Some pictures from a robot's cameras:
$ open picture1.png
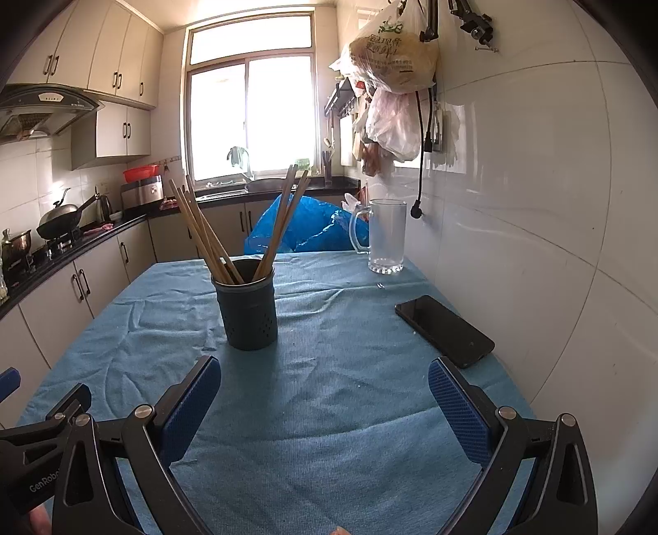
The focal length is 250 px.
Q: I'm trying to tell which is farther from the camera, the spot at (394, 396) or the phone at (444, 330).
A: the phone at (444, 330)
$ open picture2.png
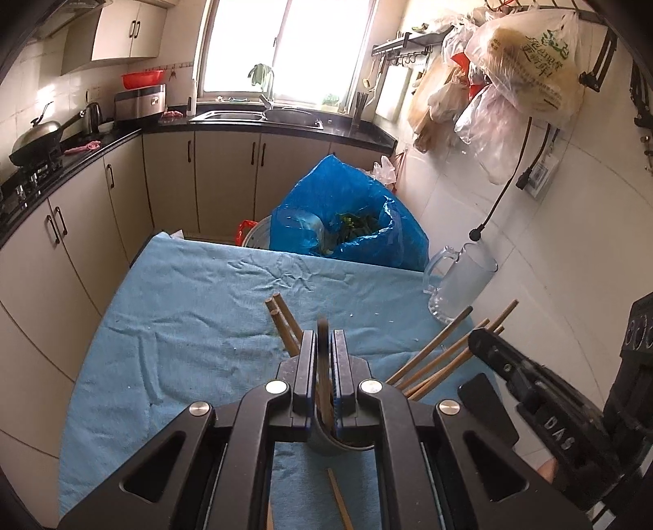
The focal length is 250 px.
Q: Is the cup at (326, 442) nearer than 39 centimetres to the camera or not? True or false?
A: true
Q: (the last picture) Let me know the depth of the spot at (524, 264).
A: 44.6 centimetres
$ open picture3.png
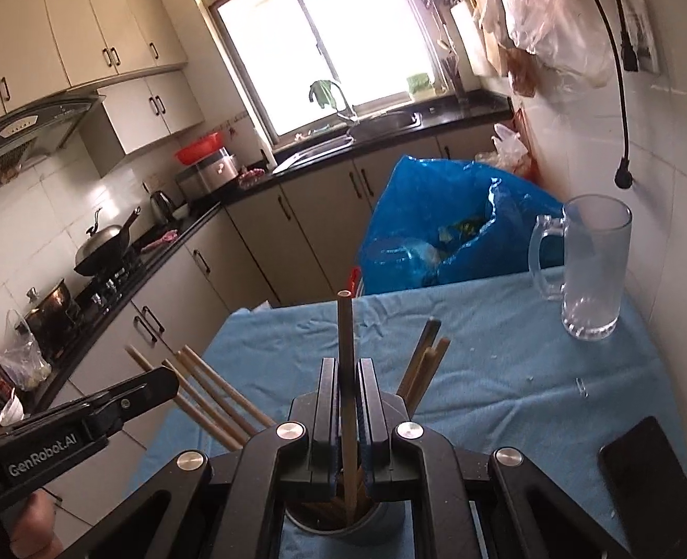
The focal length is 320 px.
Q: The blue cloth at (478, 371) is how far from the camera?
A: 33.4 centimetres
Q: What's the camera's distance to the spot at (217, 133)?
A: 174.0 centimetres
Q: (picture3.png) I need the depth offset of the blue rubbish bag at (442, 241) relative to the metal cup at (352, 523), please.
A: 54.3 centimetres
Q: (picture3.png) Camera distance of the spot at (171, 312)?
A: 116.4 centimetres
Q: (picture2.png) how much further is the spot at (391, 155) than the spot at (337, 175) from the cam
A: 56.5 centimetres
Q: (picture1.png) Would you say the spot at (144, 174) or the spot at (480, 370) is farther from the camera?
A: the spot at (144, 174)
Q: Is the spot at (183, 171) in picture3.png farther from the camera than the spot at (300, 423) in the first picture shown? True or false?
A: true
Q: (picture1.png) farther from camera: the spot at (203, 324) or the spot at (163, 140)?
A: the spot at (163, 140)
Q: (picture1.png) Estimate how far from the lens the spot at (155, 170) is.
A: 155.9 centimetres
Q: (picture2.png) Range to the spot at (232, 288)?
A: 41.0 centimetres
